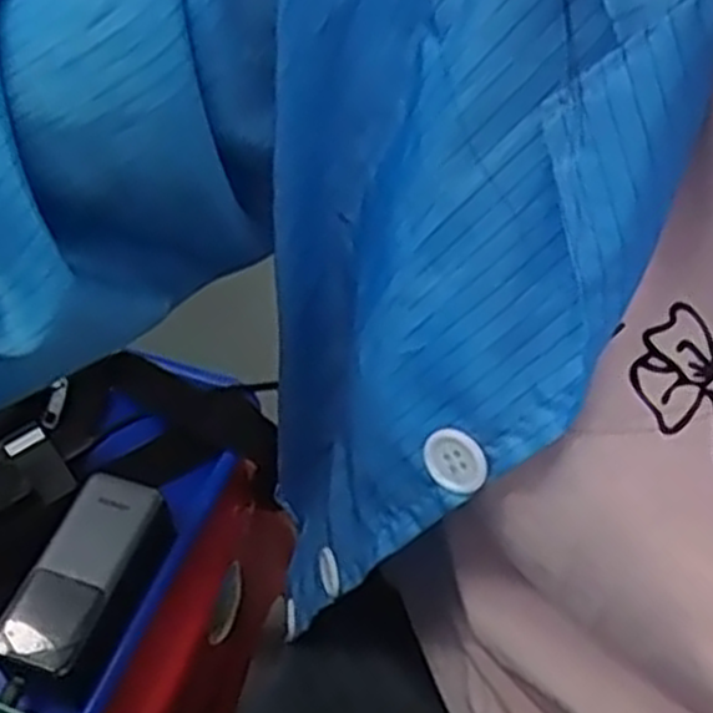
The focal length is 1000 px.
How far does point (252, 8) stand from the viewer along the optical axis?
0.272m

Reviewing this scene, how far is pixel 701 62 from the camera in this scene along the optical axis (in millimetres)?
214

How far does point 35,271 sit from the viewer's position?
0.302 metres

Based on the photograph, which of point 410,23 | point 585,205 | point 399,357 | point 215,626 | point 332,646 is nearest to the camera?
point 585,205

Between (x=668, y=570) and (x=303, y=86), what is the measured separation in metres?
0.167

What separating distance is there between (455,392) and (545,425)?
26mm

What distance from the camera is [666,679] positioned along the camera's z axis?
283mm

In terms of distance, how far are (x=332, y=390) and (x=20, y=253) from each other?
0.476 ft

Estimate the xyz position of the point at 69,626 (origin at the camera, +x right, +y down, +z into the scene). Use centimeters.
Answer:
(-16.7, 15.7, 57.5)

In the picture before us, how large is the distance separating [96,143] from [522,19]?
5.10 inches

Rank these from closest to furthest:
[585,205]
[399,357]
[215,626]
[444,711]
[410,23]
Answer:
[585,205] < [410,23] < [399,357] < [444,711] < [215,626]

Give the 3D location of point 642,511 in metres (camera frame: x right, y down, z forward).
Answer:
(0.077, 0.042, 0.265)

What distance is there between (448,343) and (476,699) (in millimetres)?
203

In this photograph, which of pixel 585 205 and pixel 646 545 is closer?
pixel 585 205

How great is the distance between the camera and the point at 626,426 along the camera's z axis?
0.264 meters

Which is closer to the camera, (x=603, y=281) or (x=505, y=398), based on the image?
(x=603, y=281)

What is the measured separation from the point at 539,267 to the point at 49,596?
1.423 ft

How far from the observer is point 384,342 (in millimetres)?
288

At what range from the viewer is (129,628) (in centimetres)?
59.1

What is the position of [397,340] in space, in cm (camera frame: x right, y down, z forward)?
(1.2, -0.4, 28.4)

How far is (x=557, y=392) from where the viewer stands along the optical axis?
26.3 centimetres

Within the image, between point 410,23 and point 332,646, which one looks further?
point 332,646

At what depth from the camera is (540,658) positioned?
0.339m
